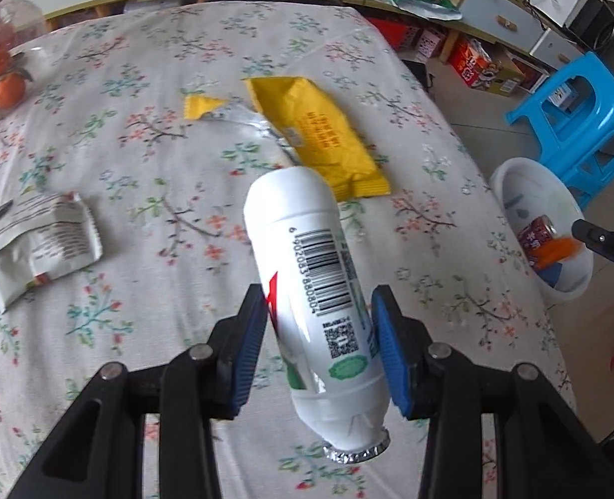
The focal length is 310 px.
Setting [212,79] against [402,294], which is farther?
[212,79]

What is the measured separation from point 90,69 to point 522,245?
1.819 feet

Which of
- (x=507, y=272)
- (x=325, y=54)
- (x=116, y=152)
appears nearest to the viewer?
(x=116, y=152)

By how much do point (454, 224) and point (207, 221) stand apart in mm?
180

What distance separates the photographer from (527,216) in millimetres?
374

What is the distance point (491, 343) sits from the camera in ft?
0.61

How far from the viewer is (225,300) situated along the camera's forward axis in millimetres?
167

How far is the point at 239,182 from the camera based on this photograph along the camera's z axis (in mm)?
197

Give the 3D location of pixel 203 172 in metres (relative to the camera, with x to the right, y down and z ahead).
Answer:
(-0.070, -0.051, 0.195)

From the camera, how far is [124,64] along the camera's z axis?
216mm

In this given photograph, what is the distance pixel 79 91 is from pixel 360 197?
0.27m

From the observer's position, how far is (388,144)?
0.784 feet

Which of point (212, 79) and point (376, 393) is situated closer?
point (376, 393)

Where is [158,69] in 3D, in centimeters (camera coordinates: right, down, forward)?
(-13.8, -15.9, 22.1)

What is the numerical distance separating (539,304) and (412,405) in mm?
225

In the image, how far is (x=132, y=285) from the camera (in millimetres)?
157

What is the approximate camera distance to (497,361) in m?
0.18

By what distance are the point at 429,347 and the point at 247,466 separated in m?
0.12

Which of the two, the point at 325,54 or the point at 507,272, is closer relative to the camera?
the point at 507,272

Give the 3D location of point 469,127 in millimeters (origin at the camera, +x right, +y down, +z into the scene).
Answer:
(505, -367, 800)

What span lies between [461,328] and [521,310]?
6.8cm

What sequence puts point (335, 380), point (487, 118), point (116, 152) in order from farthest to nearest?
point (487, 118)
point (116, 152)
point (335, 380)

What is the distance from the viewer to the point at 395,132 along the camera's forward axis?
24.6 centimetres
